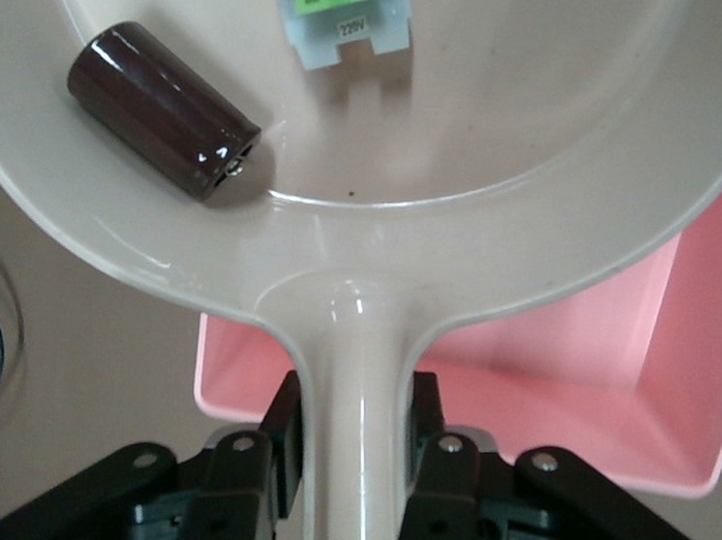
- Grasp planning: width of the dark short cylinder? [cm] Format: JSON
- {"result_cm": 2.9}
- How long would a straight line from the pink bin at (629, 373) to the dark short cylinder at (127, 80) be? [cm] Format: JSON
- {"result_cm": 39.3}
